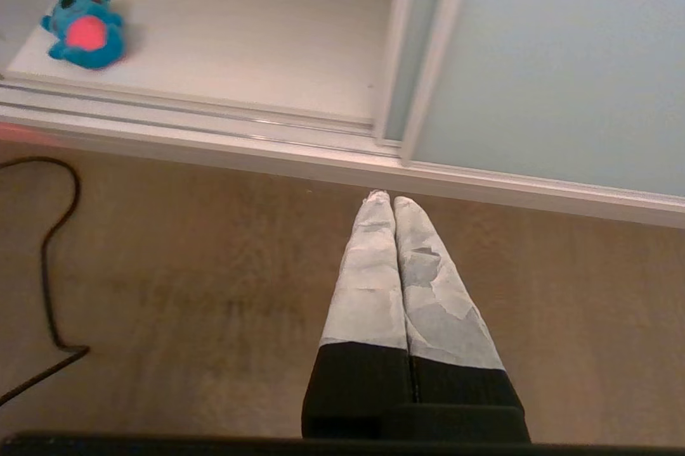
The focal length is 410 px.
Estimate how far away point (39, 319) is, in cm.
66.9
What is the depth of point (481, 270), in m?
0.77
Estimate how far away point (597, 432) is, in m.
0.66
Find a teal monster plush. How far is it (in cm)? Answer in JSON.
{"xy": [84, 26], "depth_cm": 75.1}
